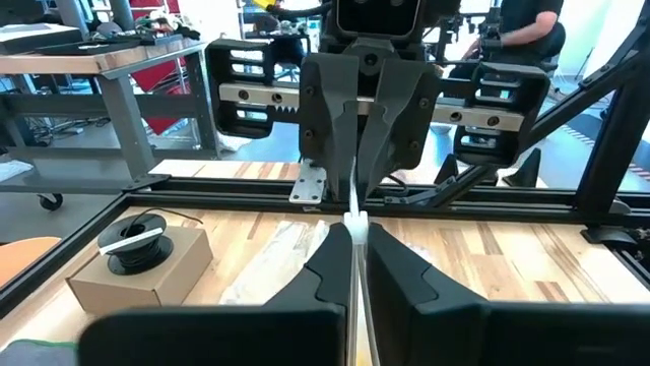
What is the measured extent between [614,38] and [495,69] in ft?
15.087

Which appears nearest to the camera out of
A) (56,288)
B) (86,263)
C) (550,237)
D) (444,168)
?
(86,263)

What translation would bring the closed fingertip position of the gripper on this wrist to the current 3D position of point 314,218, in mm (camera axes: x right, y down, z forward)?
(-30, 31, 402)

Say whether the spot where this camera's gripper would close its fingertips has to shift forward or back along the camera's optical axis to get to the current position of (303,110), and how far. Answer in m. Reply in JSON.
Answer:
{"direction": "forward", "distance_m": 0.068}

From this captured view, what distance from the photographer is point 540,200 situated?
0.515 meters

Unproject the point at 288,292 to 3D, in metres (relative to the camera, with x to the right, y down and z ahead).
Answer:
(-0.007, 0.020, 0.062)

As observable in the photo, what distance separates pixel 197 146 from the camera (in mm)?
2194

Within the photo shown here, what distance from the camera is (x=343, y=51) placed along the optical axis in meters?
0.181

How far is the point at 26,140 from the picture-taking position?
6.418 ft

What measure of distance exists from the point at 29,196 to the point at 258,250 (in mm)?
2595

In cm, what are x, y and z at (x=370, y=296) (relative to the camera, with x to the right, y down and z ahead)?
(1.1, 2.9, 8.7)

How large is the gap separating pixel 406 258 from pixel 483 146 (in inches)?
5.78

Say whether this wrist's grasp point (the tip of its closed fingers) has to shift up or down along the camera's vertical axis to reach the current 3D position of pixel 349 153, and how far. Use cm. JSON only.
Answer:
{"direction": "up", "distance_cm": 3.2}

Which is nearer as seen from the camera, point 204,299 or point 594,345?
point 594,345

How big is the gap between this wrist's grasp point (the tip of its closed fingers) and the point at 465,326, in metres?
0.069

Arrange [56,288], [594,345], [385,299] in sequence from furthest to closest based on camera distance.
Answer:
[56,288], [385,299], [594,345]

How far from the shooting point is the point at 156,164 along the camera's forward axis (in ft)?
3.989

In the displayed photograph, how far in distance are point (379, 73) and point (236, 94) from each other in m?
0.082

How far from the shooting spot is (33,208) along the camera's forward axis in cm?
207.3

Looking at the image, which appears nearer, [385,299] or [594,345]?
[594,345]

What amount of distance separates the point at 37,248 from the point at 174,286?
35.4 centimetres

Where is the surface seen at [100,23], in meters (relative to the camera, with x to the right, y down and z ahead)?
(-0.829, -0.590, 1.186)

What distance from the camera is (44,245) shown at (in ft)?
1.757

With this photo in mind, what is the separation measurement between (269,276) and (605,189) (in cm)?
46.8

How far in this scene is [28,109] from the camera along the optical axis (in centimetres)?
182.1

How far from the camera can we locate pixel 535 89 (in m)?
0.170

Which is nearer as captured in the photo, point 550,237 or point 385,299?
point 385,299
